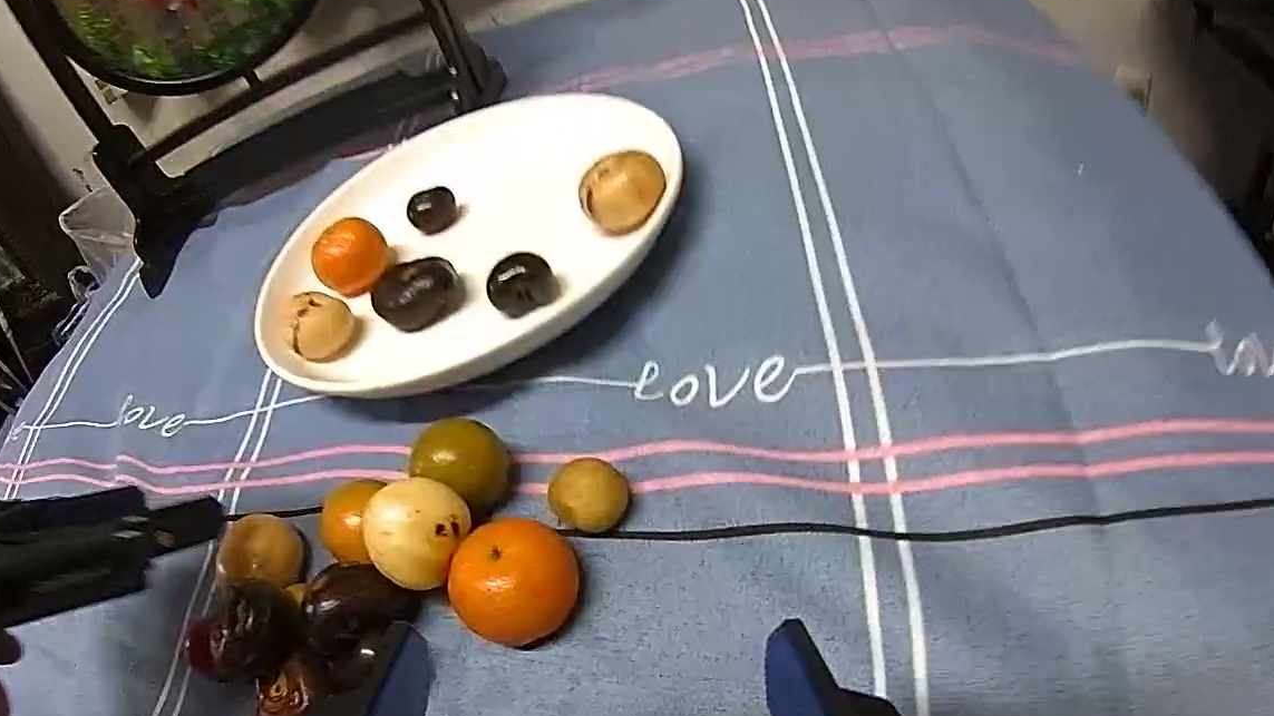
Which way should the camera pan to push the blue cloth at x=929, y=244 out of the frame as quickly as possible: right or left?
Answer: Left
Measuring x from the photo's centre, increasing to the right, is the blue cloth at x=929, y=244's horizontal error positive or negative?
Answer: Positive
